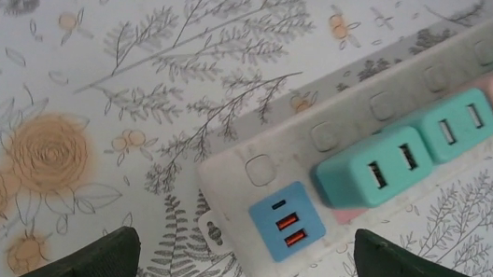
If the aim is to nudge the teal plug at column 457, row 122 so it ends up nearer the blue USB block at column 286, row 218, should the gripper contact the teal plug on its right or left side from the camera's perspective?
A. right B. left
Answer: A
After rotating the frame by 180°, which direction from the teal plug, right or left, would you look to find the white power strip?
A. right B. left
Answer: A
If a level laser beam moves downward across the image from its top, which of the white power strip or the blue USB block at column 286, row 218 does it cross first?
A. the white power strip B. the blue USB block
Answer: A
